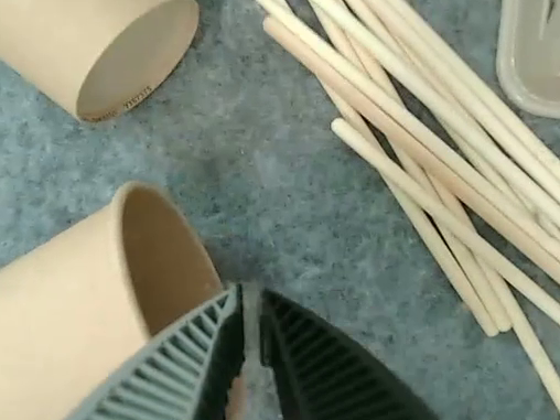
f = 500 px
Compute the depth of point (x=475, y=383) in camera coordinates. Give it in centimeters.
around 18 centimeters
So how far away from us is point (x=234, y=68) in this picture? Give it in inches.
around 7 inches
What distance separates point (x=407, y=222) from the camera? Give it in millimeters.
around 180 millimeters
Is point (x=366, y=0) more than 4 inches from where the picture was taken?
yes
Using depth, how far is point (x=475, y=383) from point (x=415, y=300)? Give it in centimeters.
around 4 centimeters
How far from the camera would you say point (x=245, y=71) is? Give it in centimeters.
around 18 centimeters
